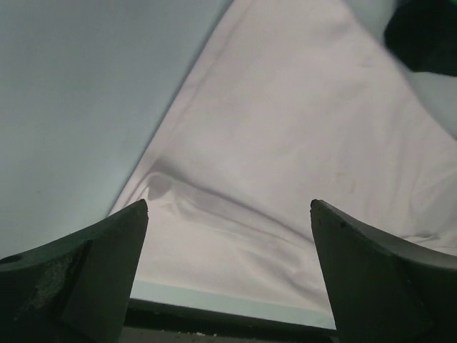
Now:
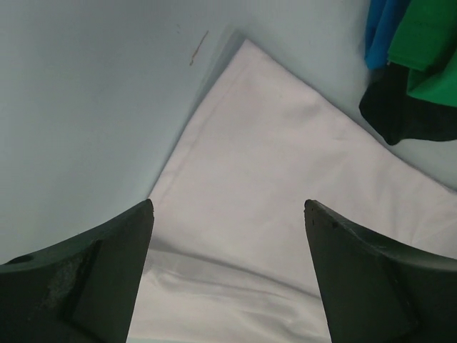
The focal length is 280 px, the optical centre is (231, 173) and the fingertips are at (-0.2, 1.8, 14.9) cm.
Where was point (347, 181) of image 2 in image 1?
[364, 117]
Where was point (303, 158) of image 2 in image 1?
[326, 85]
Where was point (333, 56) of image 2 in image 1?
out of view
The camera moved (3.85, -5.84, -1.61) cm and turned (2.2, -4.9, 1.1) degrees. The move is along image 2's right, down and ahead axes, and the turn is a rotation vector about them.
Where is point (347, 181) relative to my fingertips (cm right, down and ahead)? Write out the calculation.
Same point in image 1: (364, 117)
Lens distortion: small
With the camera's turn undone = (364, 117) rotated by (-2.2, 4.9, -1.1) degrees = (392, 123)
Shift in y = 123 - 181 = -58 px
Pixels from centre = 123 - 173 = -50 px
Depth = (focal length * move down - pixels from centre * move ahead) / shift = (280 * (-5.84) - (-50) * (-1.61)) / (-58) = (-1635.2 - 80.5) / (-58) = -1715.7 / (-58) = 29.6 cm
Right of the camera = (x - centre x) * depth / focal length = (347 - 231) * 29.6 / 280 = 12.3 cm
Down from the camera = (y - centre y) * depth / focal length = (181 - 173) * 29.6 / 280 = 0.8 cm
Offset = (right, down, depth) - fingertips = (12.3, 0.8, 29.6) - (-0.2, 1.8, 14.9) = (12.5, -1.0, 14.7) cm
Between the fingers? no
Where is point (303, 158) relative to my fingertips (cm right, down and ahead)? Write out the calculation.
Same point in image 1: (326, 85)
Lens distortion: small
With the camera's turn undone = (326, 85) rotated by (-2.2, 4.9, -1.1) degrees = (351, 92)
Shift in y = 92 - 158 = -66 px
Pixels from centre = 92 - 173 = -81 px
Depth = (focal length * move down - pixels from centre * move ahead) / shift = (280 * (-5.84) - (-81) * (-1.61)) / (-66) = (-1635.2 - 130.41) / (-66) = -1765.61 / (-66) = 26.8 cm
Right of the camera = (x - centre x) * depth / focal length = (303 - 231) * 26.8 / 280 = 6.9 cm
Down from the camera = (y - centre y) * depth / focal length = (158 - 173) * 26.8 / 280 = -1.4 cm
Offset = (right, down, depth) - fingertips = (6.9, -1.4, 26.8) - (-0.2, 1.8, 14.9) = (7.1, -3.2, 11.9) cm
Between the fingers? no
